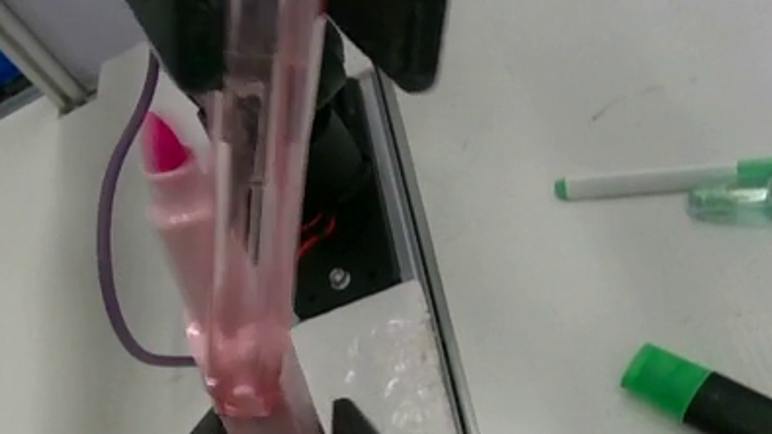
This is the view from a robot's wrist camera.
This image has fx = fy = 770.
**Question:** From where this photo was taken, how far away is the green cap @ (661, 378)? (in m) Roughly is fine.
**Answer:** 0.35 meters

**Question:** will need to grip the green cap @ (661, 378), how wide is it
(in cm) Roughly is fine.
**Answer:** 3 centimeters

